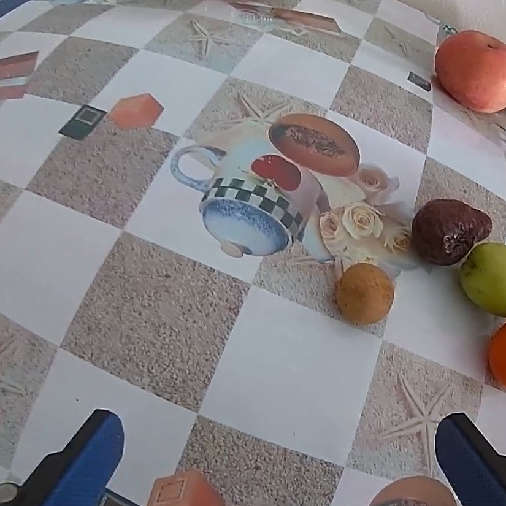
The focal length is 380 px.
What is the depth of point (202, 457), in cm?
14.2
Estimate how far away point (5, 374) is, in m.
0.133
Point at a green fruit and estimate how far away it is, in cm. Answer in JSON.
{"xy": [503, 278], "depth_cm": 16.2}
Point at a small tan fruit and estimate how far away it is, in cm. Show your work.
Position in the image: (364, 293)
Opposite edges: (356, 325), (371, 262)
Apparent span = √((371 - 356)² + (325 - 262)²) = 65 px
True span ≈ 2.9 cm
Distance = focal length · true span / apparent span = 380 · 2.9 / 65 = 17.0 cm
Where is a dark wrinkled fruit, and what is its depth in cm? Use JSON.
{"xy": [451, 230], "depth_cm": 16.7}
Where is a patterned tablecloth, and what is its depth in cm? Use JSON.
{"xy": [146, 251], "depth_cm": 16.5}
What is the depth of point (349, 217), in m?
0.190
